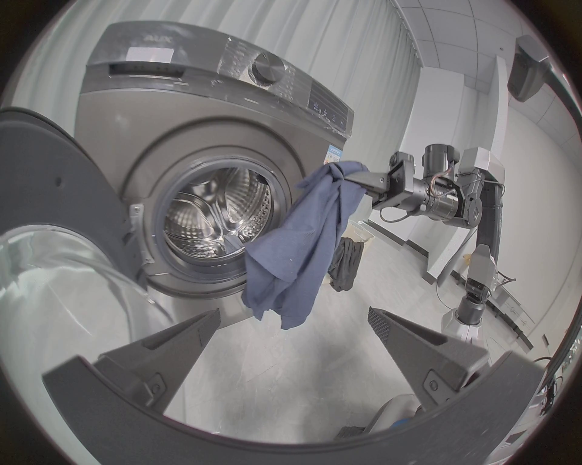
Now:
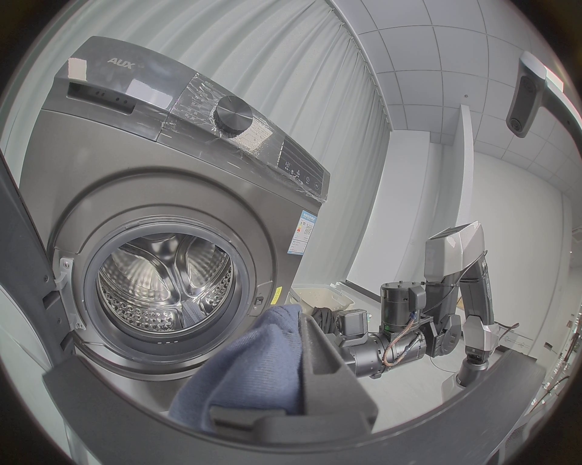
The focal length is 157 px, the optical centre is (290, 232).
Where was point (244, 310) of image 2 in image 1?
hidden
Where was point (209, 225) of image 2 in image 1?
[255, 159]
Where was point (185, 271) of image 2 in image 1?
[224, 208]
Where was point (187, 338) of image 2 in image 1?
[232, 261]
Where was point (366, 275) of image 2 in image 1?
[388, 216]
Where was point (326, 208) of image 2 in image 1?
[351, 145]
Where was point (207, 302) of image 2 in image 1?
[246, 234]
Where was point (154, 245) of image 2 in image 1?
[195, 189]
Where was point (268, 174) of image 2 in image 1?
[300, 114]
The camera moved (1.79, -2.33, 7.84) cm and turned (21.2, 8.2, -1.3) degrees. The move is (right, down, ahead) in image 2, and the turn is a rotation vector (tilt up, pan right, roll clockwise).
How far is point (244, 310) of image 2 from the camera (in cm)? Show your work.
In image 1: hidden, so can't triangulate
Depth: about 33.3 cm
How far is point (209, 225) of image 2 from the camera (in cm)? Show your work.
In image 1: (255, 159)
Lens distortion: too large to triangulate
Depth: about 23.6 cm
